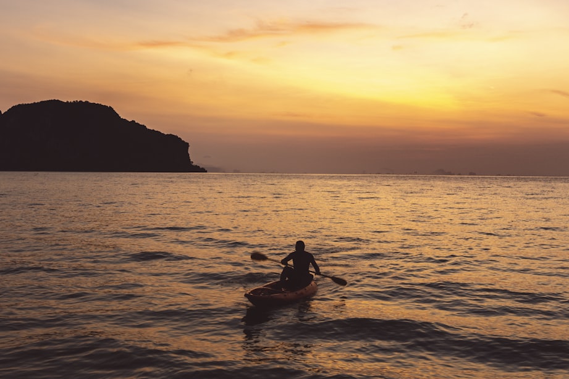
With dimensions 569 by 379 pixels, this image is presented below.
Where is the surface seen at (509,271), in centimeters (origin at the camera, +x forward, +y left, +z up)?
(2219, -1141, -416)

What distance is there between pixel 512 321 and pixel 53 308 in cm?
1489

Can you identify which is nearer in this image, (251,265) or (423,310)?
(423,310)

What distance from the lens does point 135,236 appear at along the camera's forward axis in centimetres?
3062

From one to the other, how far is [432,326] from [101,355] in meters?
9.50

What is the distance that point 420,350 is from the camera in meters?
11.6

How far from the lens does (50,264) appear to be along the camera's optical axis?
20610 millimetres

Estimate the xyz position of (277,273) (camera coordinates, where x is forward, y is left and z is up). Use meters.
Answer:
(21.40, 0.34, -4.13)

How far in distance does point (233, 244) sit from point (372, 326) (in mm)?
16430

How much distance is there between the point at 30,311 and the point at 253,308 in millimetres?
7073

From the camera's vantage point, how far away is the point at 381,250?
2825 cm

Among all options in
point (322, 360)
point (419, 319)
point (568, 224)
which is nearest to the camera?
point (322, 360)

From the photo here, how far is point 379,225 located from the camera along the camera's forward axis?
41956mm

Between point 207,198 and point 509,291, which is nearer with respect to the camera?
point 509,291

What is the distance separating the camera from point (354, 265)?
23487mm

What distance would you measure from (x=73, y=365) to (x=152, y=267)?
11.1 metres

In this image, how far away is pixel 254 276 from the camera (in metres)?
20.0

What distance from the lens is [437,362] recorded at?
10.8 m

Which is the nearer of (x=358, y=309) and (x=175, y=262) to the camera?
(x=358, y=309)

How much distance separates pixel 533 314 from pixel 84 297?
1567cm

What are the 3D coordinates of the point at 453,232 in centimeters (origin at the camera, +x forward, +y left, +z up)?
(3803, -1475, -375)

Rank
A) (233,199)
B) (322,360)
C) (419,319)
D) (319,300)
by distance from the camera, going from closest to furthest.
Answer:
(322,360)
(419,319)
(319,300)
(233,199)

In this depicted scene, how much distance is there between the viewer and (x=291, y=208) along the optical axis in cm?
5897
